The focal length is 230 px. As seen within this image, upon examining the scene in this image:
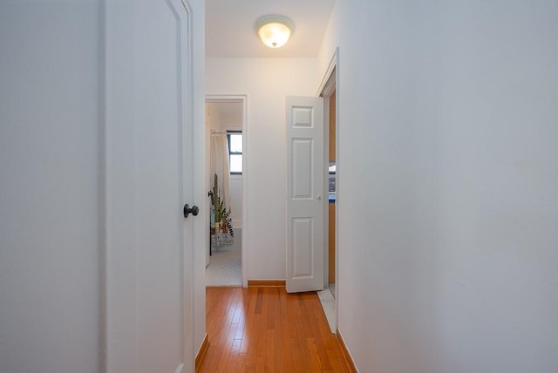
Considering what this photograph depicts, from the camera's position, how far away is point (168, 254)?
3.15ft

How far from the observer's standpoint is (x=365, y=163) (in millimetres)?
1210

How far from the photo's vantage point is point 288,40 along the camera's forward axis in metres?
2.24

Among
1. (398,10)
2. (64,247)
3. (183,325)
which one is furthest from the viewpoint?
(183,325)

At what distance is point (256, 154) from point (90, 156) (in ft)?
6.98

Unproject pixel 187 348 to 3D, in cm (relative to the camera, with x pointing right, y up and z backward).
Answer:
(-46, -80, -113)

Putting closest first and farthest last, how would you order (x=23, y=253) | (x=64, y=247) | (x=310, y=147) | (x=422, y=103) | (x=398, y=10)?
(x=23, y=253)
(x=64, y=247)
(x=422, y=103)
(x=398, y=10)
(x=310, y=147)

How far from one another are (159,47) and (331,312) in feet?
7.23

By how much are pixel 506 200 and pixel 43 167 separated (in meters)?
0.91

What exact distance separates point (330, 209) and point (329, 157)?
613 millimetres

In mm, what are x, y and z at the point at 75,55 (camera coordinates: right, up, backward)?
(-416, 268, -466)

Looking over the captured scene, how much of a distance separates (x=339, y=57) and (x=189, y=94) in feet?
3.71

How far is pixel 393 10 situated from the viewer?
927 mm

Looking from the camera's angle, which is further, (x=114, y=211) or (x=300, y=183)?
(x=300, y=183)

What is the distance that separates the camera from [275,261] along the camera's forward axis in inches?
102

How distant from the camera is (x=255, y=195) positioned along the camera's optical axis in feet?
8.55

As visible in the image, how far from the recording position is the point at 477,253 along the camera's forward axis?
0.55 metres

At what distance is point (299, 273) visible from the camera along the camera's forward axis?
95.1 inches

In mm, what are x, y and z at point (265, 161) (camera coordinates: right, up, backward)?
(-154, 284, -2605)

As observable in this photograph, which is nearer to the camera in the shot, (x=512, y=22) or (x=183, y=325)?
(x=512, y=22)

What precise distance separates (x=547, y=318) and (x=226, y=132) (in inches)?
196

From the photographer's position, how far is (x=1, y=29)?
0.36 metres

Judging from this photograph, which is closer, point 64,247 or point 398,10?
point 64,247
